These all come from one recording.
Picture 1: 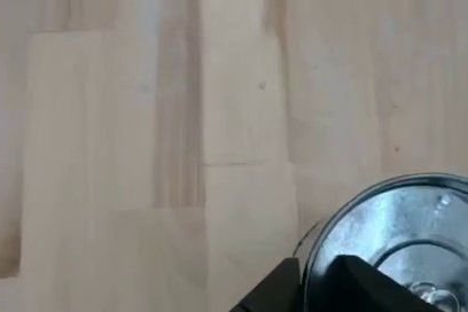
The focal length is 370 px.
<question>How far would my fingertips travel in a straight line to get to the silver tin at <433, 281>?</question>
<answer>32 mm</answer>
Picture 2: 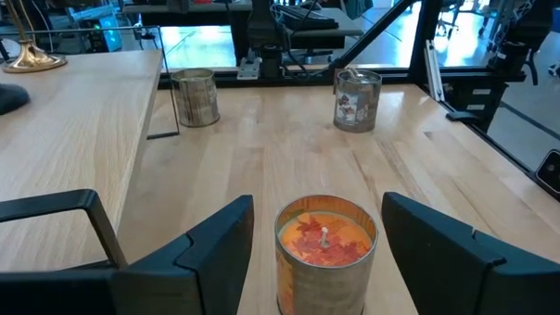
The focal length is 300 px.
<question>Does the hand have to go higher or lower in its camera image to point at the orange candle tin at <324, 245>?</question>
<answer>down</answer>
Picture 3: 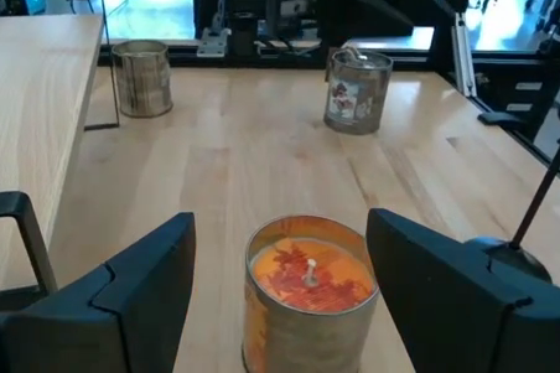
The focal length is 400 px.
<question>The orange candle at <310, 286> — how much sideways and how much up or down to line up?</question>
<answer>29 mm to the right, then 95 mm down</answer>
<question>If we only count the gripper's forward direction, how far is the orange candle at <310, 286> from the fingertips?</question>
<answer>93 mm</answer>
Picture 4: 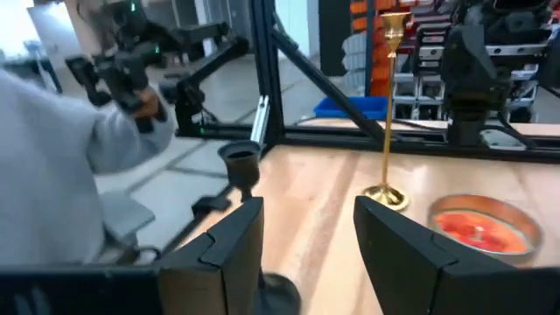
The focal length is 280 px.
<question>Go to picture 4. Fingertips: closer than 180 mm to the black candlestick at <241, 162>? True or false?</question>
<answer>true</answer>
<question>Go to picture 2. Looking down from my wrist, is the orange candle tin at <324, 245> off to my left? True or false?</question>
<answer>false</answer>
